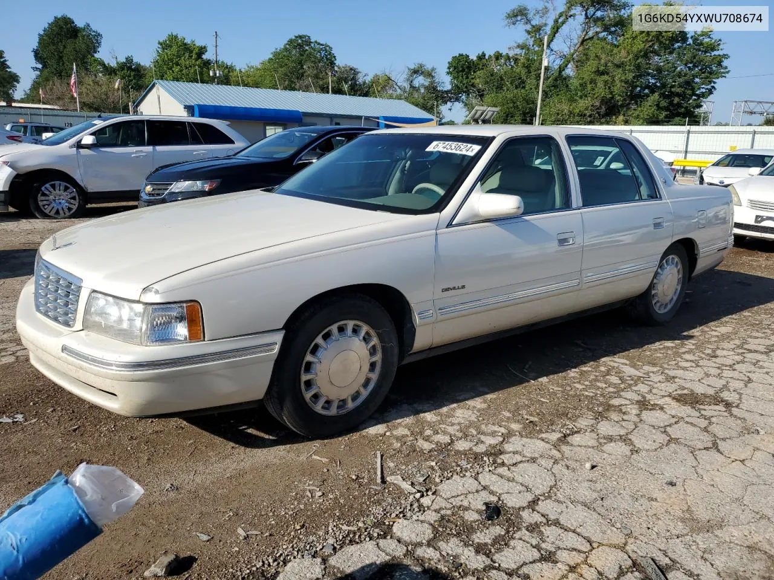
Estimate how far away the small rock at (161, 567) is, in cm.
228.1
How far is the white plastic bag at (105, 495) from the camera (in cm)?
133.7
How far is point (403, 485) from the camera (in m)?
2.887
